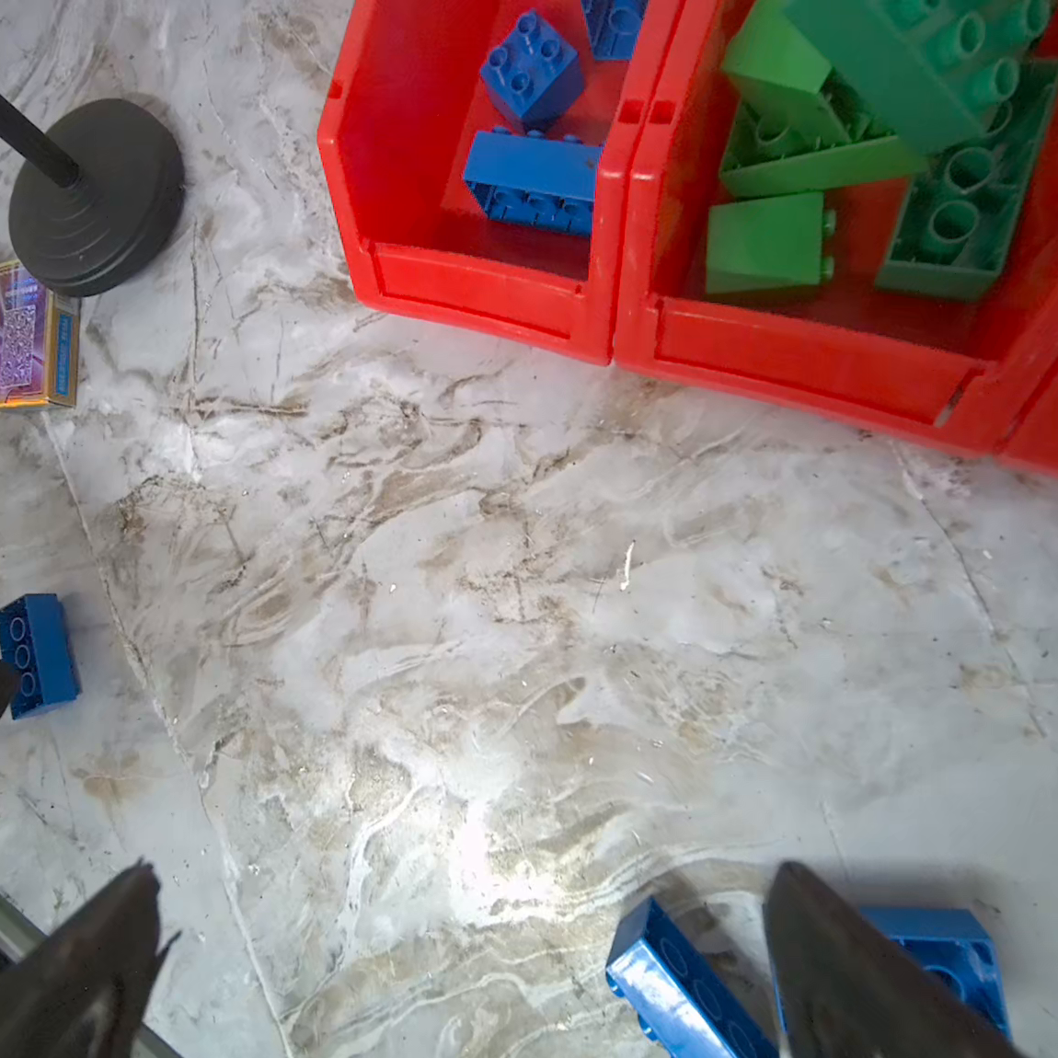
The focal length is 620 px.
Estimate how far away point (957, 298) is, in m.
0.206
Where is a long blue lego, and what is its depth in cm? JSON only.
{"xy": [529, 178], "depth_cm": 24.5}
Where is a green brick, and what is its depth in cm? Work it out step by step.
Pixel: (763, 247)
Endpoints: (765, 199), (774, 288)
Span in the image = √((774 - 765)² + (288 - 199)²) = 89 px
Physical span ≈ 3.0 cm
Distance = focal length × physical span / span in the image = 620 × 3.0 / 89 = 20.9 cm
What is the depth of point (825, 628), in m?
0.227
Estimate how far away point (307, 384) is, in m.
0.323
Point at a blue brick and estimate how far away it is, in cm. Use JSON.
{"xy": [529, 66], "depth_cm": 25.8}
